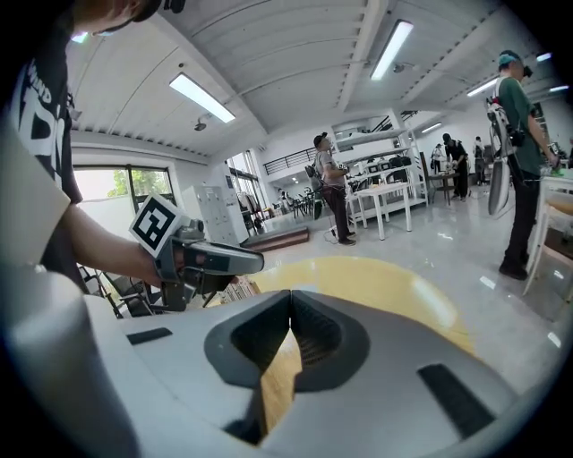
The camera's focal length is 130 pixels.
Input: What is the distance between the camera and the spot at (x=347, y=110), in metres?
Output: Depth: 2.59 meters.
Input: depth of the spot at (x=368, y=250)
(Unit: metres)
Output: I'd say 1.71 meters.
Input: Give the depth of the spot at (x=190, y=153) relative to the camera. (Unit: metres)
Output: Close to 2.68 meters.
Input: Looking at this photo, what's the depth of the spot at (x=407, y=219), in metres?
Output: I'd estimate 1.68 meters.
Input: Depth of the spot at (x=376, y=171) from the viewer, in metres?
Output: Looks like 2.47 meters.
